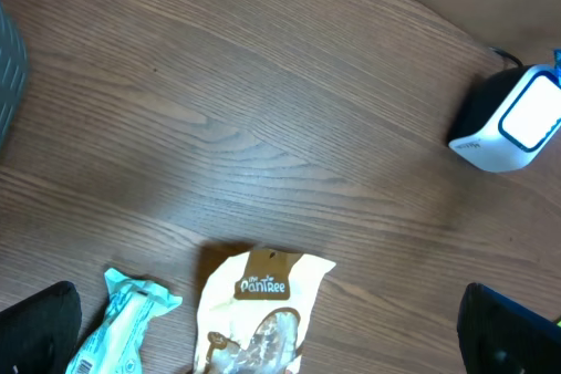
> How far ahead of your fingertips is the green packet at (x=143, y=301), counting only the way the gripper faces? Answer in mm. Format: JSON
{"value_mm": 184}
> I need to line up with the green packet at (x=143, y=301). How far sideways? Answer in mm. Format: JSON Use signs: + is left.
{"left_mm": 115}
